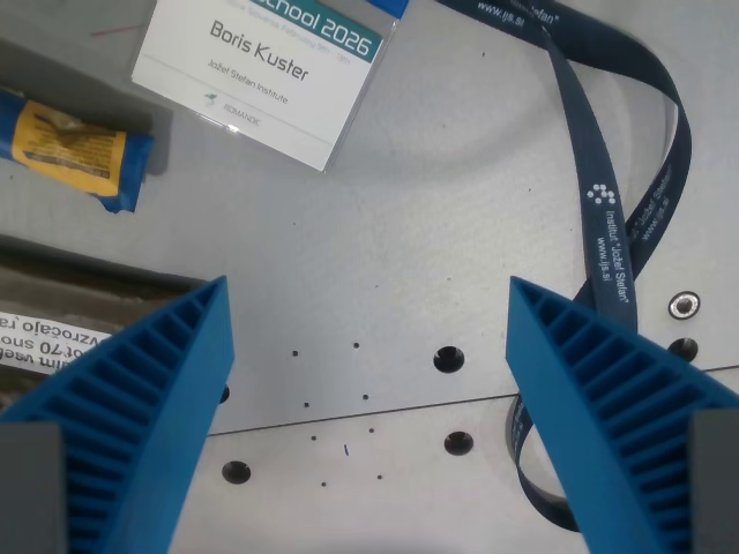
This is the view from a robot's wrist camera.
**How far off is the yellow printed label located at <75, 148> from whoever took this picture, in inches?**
Approximately 12.7 inches.

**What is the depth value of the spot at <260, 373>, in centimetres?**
Approximately 41.0 centimetres.

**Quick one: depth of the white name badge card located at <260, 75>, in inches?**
Approximately 13.4 inches.

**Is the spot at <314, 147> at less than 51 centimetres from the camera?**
Yep.

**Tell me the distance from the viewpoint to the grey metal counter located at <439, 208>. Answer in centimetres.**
Approximately 36.9 centimetres.

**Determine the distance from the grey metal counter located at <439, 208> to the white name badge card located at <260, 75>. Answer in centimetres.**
Approximately 11.2 centimetres.

